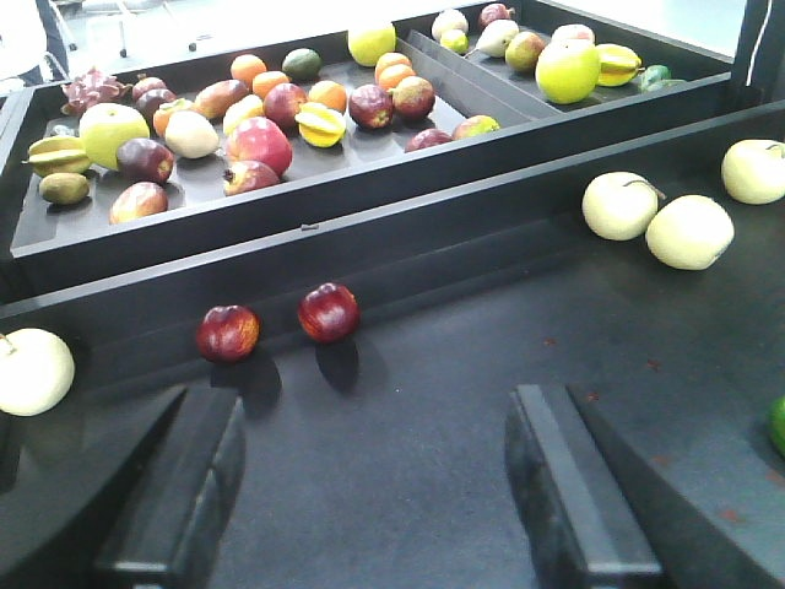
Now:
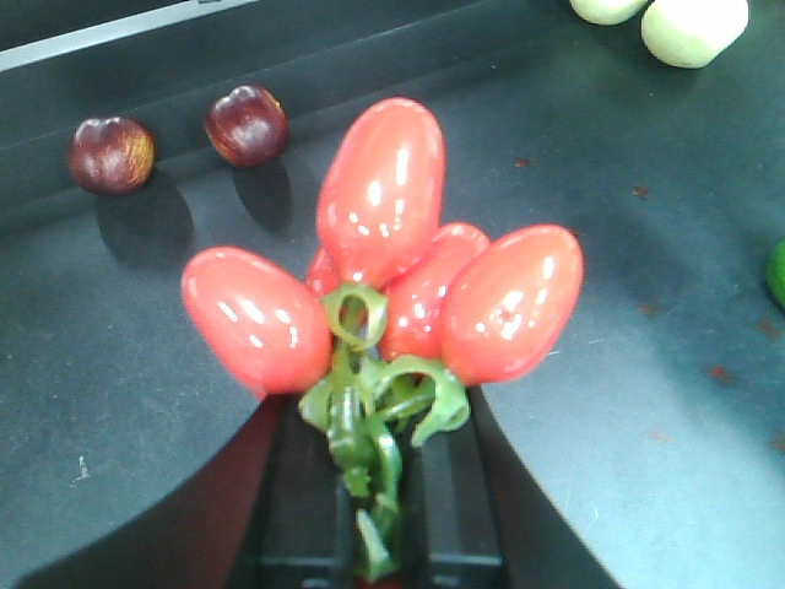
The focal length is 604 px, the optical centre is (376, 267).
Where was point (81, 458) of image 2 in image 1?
hidden
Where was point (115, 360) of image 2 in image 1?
hidden
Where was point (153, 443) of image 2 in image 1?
[232, 553]
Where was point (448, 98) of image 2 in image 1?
[488, 295]
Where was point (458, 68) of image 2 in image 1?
[497, 273]
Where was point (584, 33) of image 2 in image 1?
[602, 247]
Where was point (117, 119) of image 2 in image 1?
[235, 306]
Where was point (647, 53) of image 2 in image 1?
[654, 259]
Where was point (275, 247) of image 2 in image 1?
[343, 403]
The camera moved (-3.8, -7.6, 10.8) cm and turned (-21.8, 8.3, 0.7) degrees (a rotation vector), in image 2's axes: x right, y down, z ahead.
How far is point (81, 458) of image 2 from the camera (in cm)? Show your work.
In image 1: hidden, so can't triangulate
Estimated depth: about 37.9 cm
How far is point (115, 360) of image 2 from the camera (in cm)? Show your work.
In image 1: hidden, so can't triangulate
Estimated depth: about 41.5 cm
